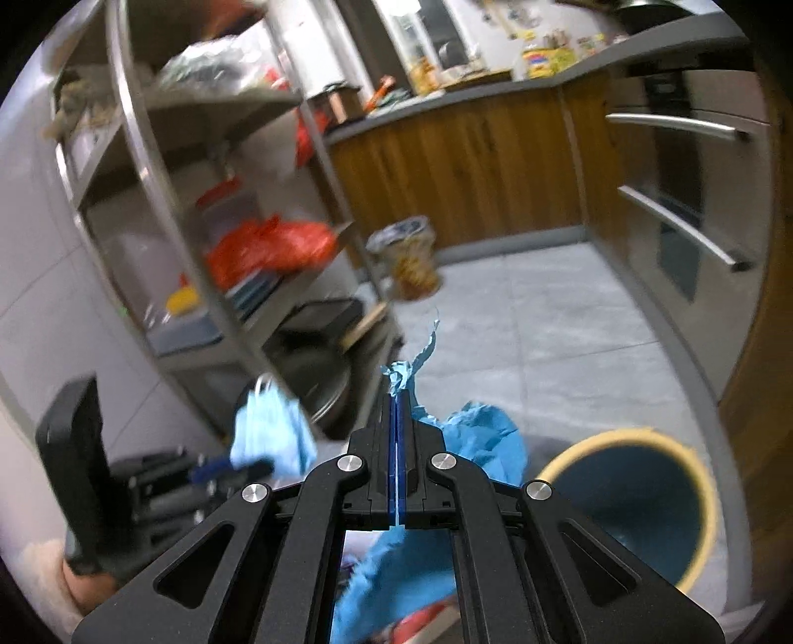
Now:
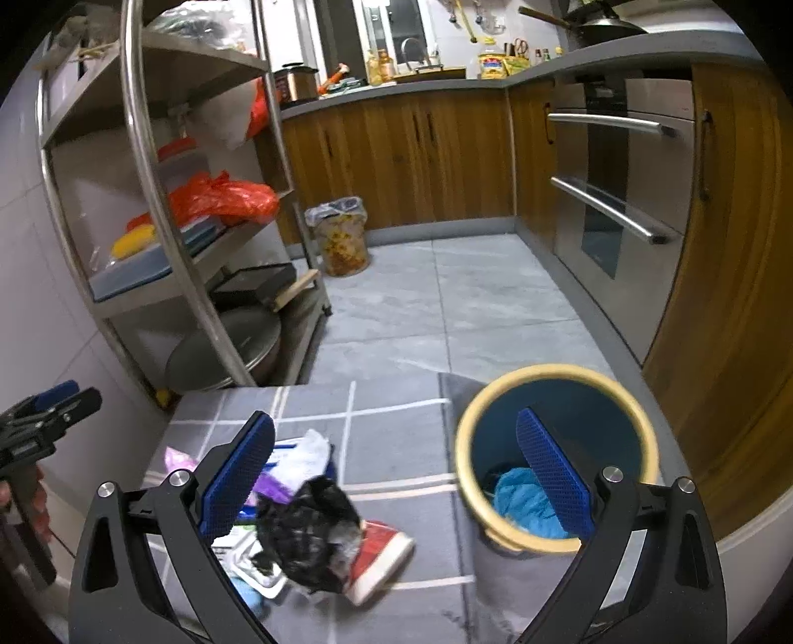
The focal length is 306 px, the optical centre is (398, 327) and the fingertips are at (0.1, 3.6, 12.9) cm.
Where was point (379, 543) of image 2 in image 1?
[429, 616]
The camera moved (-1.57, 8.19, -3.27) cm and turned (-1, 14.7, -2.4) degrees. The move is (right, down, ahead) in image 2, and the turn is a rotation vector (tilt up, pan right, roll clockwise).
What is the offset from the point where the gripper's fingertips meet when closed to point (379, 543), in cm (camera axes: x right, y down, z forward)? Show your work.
In image 1: (429, 616)
Lens distortion: too large to triangulate
Estimated depth ≈ 24.4 cm
Right of the camera ≈ -1.8 cm
Down from the camera ≈ 21.2 cm
Offset = (right, down, depth) - fingertips = (-1.8, 21.2, 24.4) - (0.1, 3.6, 12.9) = (-1.9, 17.6, 11.5) cm
Between the fingers? no
